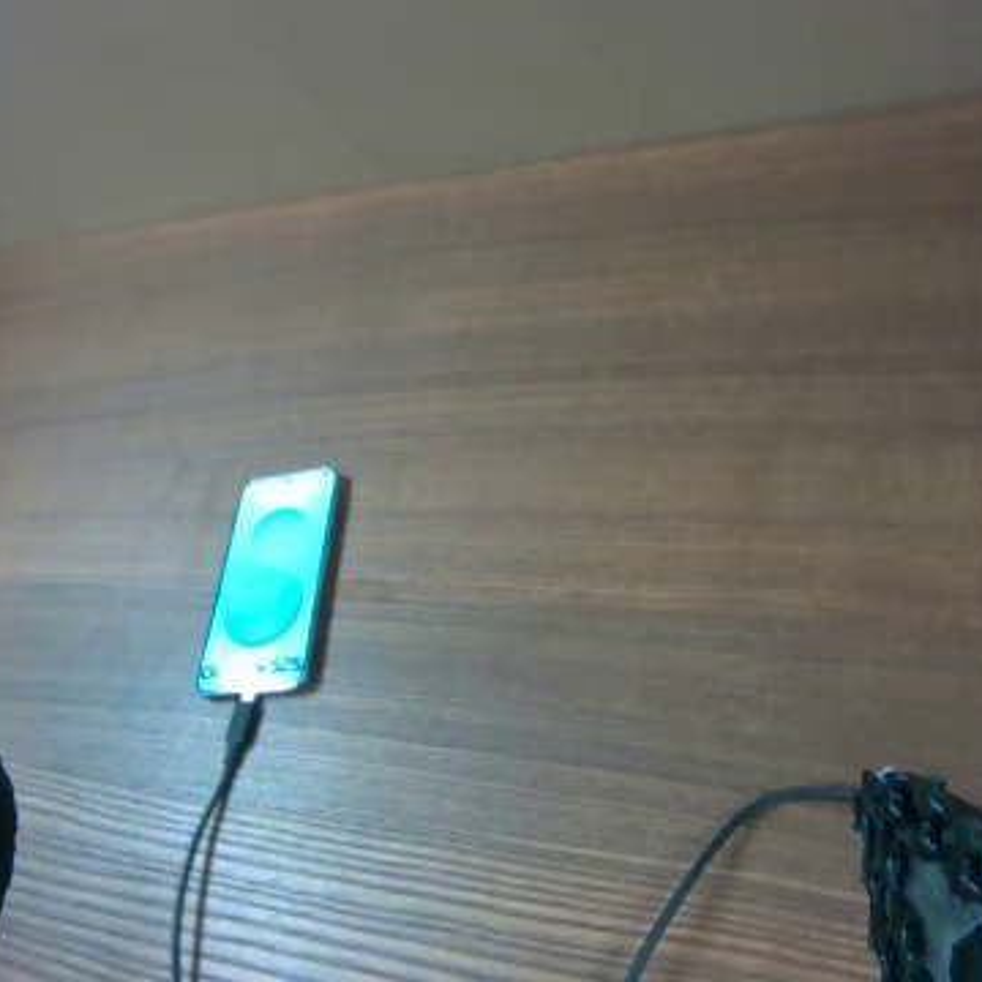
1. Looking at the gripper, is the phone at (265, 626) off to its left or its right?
Left
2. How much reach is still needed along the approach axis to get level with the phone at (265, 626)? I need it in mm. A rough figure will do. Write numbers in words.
Three hundred forty-six millimetres
